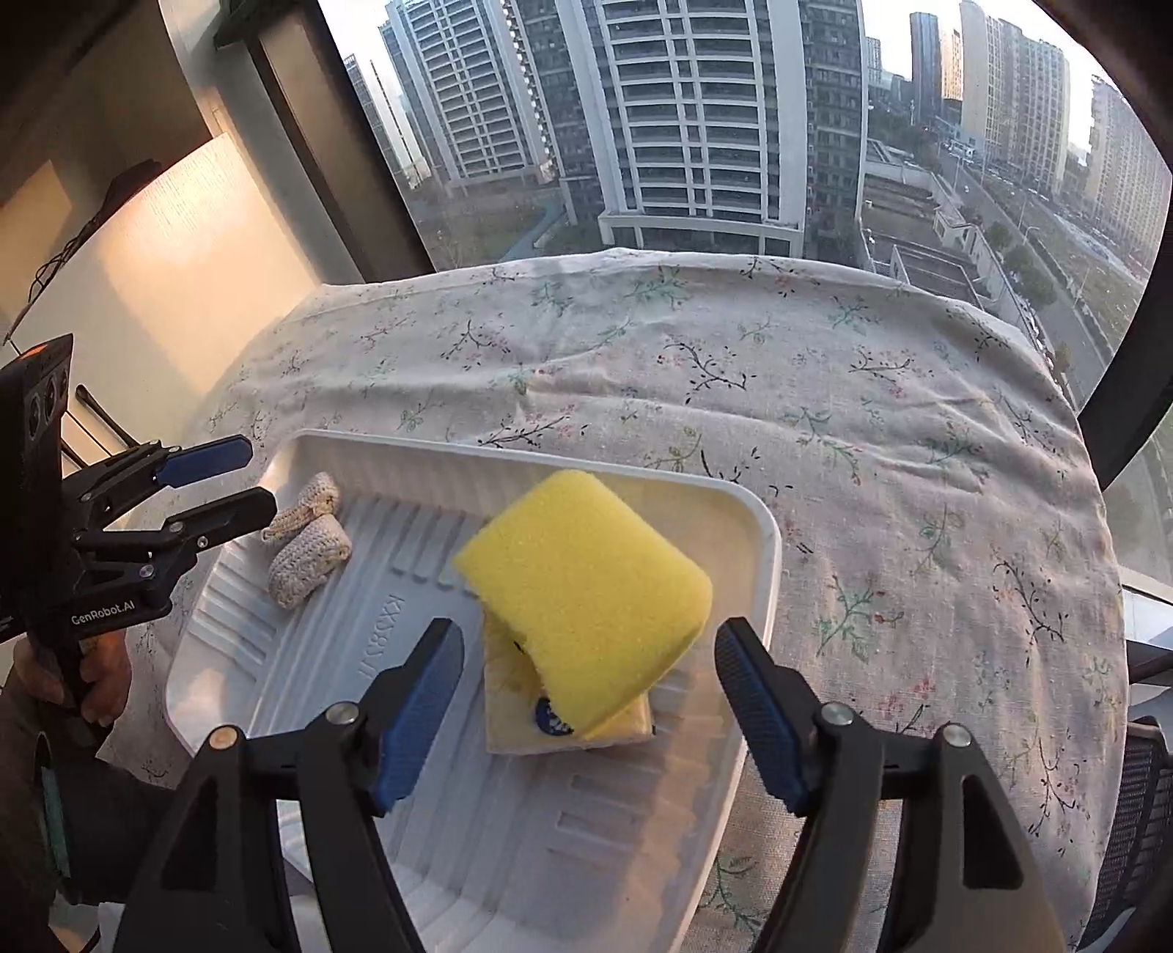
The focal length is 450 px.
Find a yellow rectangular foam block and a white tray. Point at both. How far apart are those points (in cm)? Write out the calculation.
Yellow rectangular foam block: pixel (600, 600), depth ≈ 12.0 cm
White tray: pixel (584, 852), depth ≈ 12.4 cm
Gap in the image plane ≈ 9.5 cm
Depth gap = 12.4 - 12.0 = 0.4 cm
Straight-line distance = √(gap in the image plane² + depth gap²) = √(9.5² + 0.4²) = 9.5 cm
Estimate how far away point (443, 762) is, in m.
0.15
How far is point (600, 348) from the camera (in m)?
0.25
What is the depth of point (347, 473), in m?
0.23
